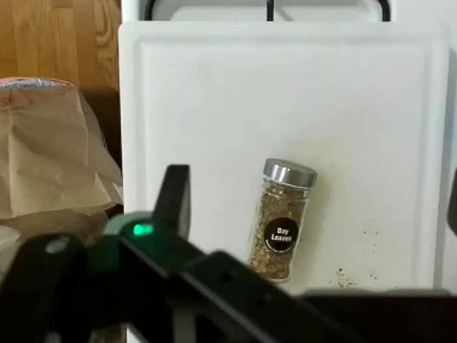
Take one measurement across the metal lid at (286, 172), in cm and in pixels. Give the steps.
Actual size ≈ 4.3 cm
Opposite edges: (264, 167), (315, 180)
Apparent size = √((315 − 264)² + (180 − 167)²) = 53 px
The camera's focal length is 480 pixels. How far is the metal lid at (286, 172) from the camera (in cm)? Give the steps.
Depth = focal length × actual size ÷ apparent size = 480 × 4.3 ÷ 53 = 38.9 cm
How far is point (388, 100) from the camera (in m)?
0.430
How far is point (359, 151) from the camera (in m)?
0.436
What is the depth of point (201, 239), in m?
0.443
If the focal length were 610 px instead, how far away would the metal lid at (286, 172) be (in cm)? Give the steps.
Depth = focal length × actual size ÷ apparent size = 610 × 4.3 ÷ 53 = 49.5 cm
